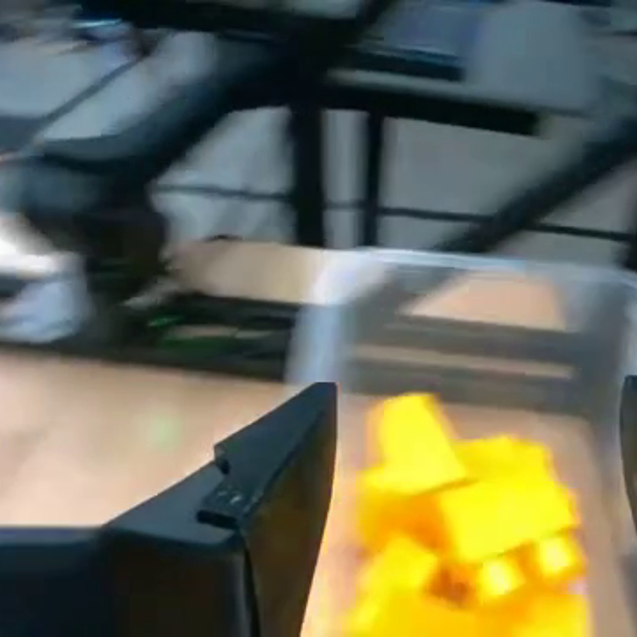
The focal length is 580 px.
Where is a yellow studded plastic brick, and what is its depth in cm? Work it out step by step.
Position in the image: (499, 514)
Edge pixels: (494, 480), (516, 548)
Apparent span = √((516 - 494)² + (548 - 480)²) = 71 px
Physical span ≈ 3.2 cm
Distance = focal length × physical span / apparent span = 580 × 3.2 / 71 = 26.1 cm
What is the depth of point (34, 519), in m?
0.354
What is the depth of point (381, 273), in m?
0.317
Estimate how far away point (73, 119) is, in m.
2.644
